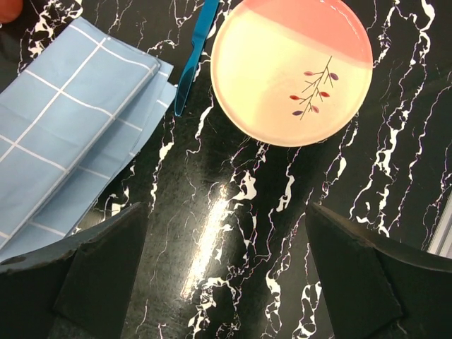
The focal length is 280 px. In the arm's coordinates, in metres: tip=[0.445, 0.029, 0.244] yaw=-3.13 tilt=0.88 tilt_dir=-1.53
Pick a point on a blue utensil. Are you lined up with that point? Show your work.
Blue utensil: at (206, 18)
Going straight down, the gripper lands at: (233, 187)
Offset right in the picture ≈ -0.035 m
Offset up in the picture ≈ 0.230 m
Picture right, in the arm's axes = (cos(yaw), sin(yaw)) = (cos(-3.13), sin(-3.13)) = (-1.000, -0.012)
Picture up, in the arm's axes = (-sin(yaw), cos(yaw)) = (0.012, -1.000)
Move = offset right · picture right + offset up · picture up = -0.035 · (-1.000, -0.012) + 0.230 · (0.012, -1.000) = (0.038, -0.230) m
Target = tip + move = (0.445, 0.029) + (0.038, -0.230) = (0.483, -0.201) m
Distance to move = √(0.038² + (-0.230)²) = 0.233 m
Lined up (within 0.02 m)? 0.233 ≥ 0.02, so no
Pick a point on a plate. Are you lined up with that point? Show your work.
Plate: at (291, 63)
Going straight down, the gripper lands at: (233, 187)
Offset right in the picture ≈ 0.078 m
Offset up in the picture ≈ 0.165 m
Picture right, in the arm's axes = (cos(yaw), sin(yaw)) = (cos(-3.13), sin(-3.13)) = (-1.000, -0.012)
Picture up, in the arm's axes = (-sin(yaw), cos(yaw)) = (0.012, -1.000)
Move = offset right · picture right + offset up · picture up = 0.078 · (-1.000, -0.012) + 0.165 · (0.012, -1.000) = (-0.076, -0.166) m
Target = tip + move = (0.445, 0.029) + (-0.076, -0.166) = (0.369, -0.137) m
Distance to move = √((-0.076)² + (-0.166)²) = 0.183 m
Lined up (within 0.02 m)? 0.183 ≥ 0.02, so no
